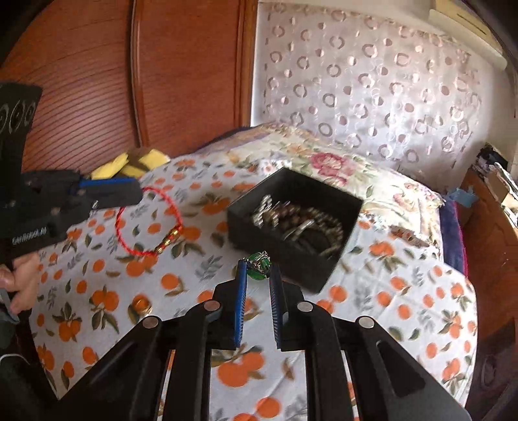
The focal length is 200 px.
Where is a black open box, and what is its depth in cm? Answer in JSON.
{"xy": [288, 256], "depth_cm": 19.0}
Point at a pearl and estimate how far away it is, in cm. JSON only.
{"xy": [141, 304], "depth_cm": 17.4}
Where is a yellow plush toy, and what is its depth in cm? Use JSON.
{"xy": [129, 165], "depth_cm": 51.6}
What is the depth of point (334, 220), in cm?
27.0
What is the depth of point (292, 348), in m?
0.07
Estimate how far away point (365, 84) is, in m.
1.33
